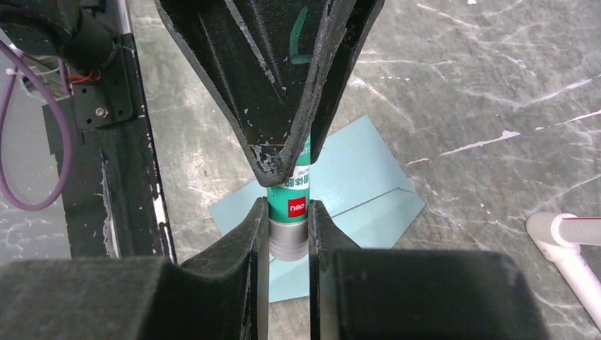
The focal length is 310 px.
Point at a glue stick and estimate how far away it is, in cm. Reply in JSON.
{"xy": [288, 194], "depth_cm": 12.9}
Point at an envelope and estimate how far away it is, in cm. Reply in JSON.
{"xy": [361, 185], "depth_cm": 36.0}
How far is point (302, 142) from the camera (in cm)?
11.2
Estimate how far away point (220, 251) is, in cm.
8.5
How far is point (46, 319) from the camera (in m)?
0.030
